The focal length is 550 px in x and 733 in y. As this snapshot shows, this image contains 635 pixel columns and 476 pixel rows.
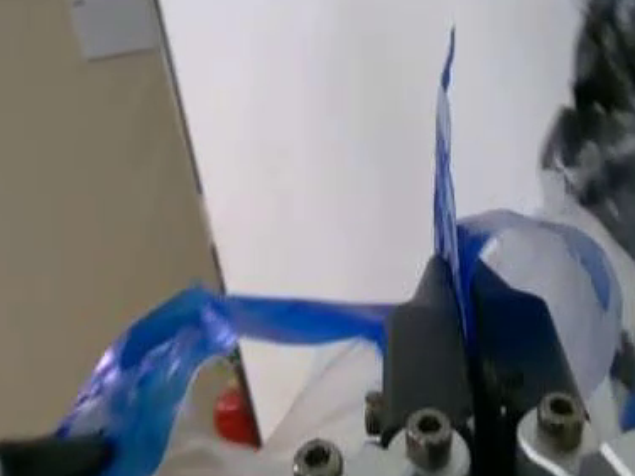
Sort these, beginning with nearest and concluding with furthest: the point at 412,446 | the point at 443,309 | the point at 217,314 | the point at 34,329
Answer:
the point at 412,446 < the point at 443,309 < the point at 217,314 < the point at 34,329

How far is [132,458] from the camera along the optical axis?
8.27 inches

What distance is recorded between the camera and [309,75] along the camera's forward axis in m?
0.664

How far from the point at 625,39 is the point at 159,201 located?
2.076 metres

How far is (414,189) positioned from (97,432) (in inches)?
14.94

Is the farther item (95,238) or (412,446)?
(95,238)

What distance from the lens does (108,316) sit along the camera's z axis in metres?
2.115

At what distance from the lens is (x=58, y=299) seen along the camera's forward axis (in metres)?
2.054

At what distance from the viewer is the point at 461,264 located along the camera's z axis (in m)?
0.123

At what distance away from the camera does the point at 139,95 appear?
2.263 m

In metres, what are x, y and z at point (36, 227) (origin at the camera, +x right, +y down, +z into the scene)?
(-0.963, -0.024, 2.052)

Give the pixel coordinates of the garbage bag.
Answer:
(541, 286)

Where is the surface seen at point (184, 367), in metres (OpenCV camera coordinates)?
(-0.050, 0.037, 0.216)

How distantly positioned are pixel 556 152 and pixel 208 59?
666 mm

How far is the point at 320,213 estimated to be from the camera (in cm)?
69.5

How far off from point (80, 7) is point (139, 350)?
224.6 centimetres

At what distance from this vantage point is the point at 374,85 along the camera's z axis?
56.6cm

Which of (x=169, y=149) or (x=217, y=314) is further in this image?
(x=169, y=149)
